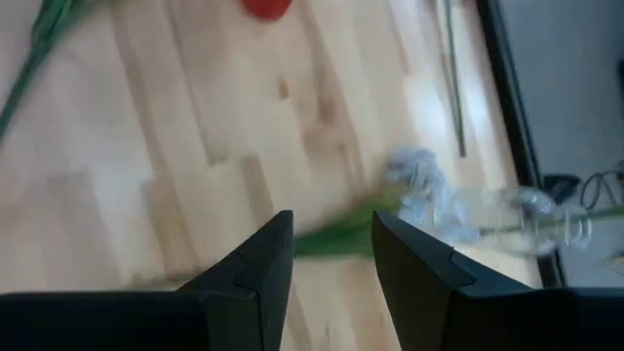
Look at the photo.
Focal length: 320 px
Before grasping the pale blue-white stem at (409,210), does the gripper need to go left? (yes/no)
no
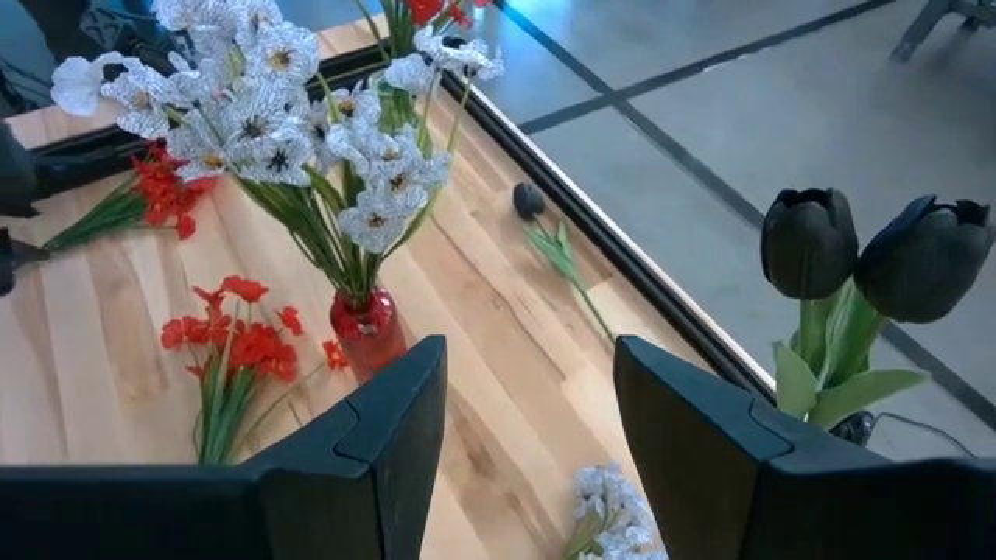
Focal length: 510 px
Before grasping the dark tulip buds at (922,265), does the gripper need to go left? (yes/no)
no
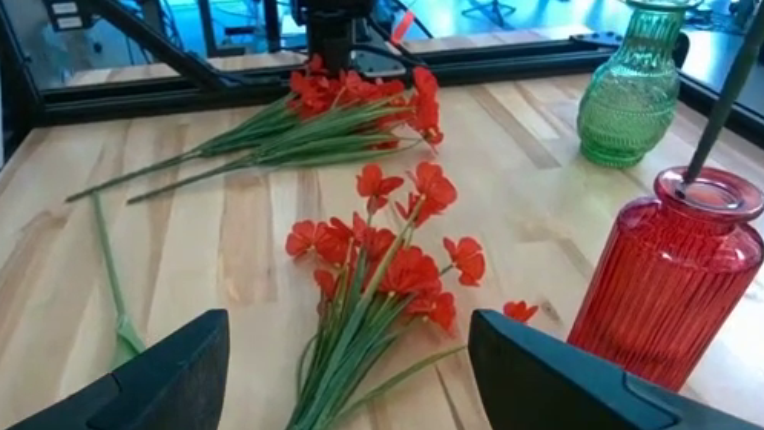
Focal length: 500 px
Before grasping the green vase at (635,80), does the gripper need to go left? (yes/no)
no
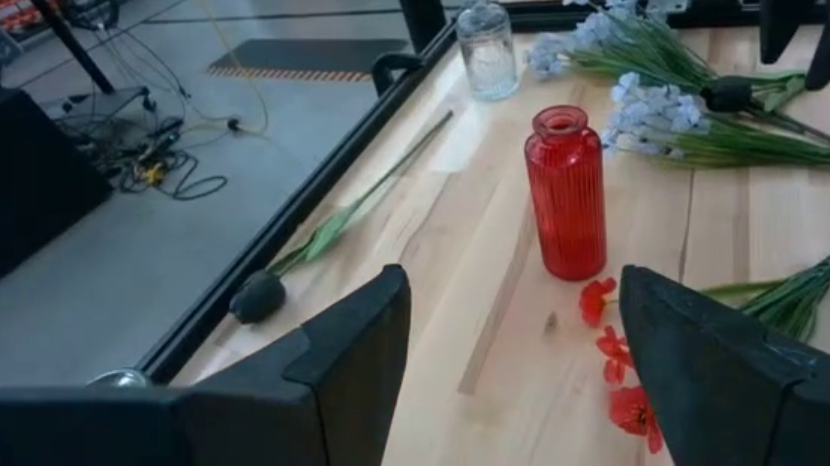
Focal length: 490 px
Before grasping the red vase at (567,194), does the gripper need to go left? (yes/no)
no
